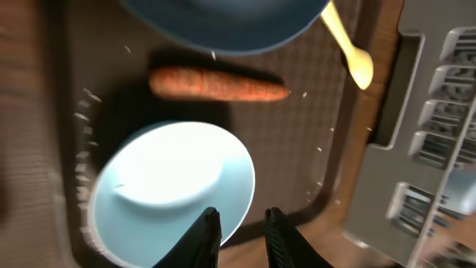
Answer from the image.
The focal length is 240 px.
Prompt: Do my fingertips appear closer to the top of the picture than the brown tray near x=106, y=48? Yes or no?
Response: No

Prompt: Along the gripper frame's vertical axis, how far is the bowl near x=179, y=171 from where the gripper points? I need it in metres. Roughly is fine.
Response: Down by 0.05 m

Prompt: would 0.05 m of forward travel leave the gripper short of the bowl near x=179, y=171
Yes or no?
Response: Yes

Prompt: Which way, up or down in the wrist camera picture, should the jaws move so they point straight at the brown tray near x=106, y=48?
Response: Up

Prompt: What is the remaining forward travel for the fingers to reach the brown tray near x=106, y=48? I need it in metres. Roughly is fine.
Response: ~0.10 m

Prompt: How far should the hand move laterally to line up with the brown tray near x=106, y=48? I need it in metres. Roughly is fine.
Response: Left by 0.09 m

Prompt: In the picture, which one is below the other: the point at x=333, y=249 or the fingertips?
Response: The point at x=333, y=249

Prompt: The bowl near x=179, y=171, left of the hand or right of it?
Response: Left

